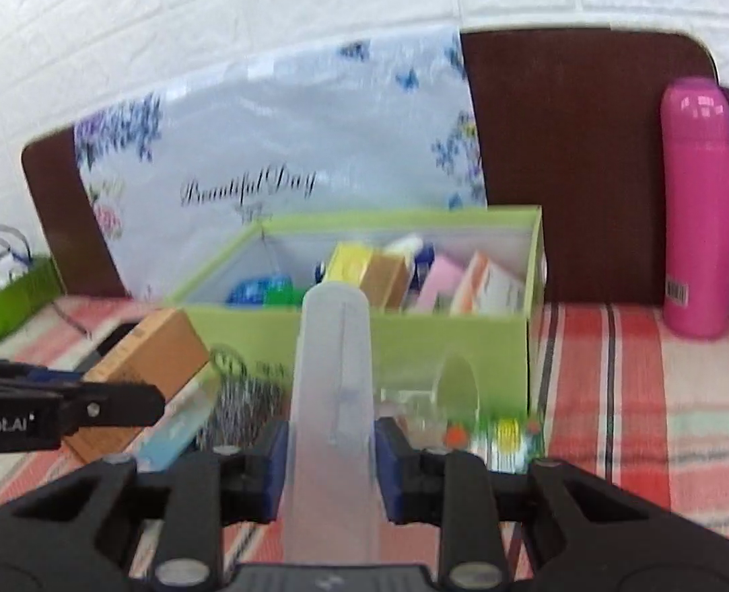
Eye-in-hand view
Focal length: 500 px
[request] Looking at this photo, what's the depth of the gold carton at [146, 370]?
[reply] about 7.8 inches
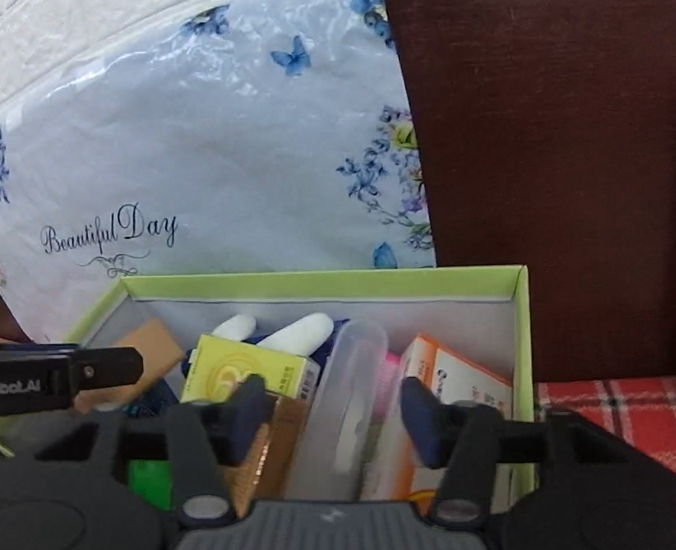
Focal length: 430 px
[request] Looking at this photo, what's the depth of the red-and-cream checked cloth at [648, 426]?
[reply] about 7.4 inches
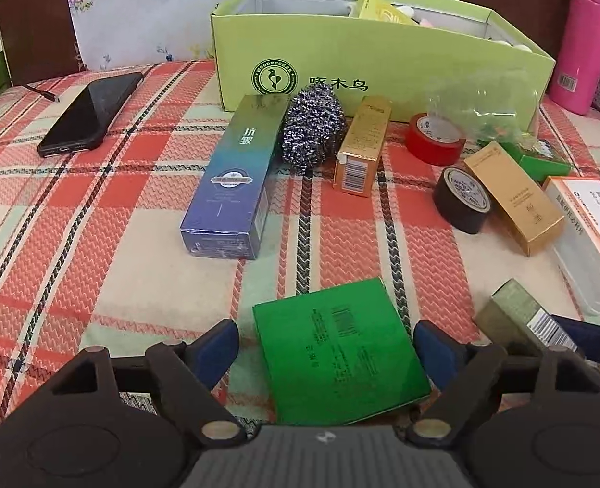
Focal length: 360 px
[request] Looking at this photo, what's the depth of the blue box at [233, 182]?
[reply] about 7.8 inches
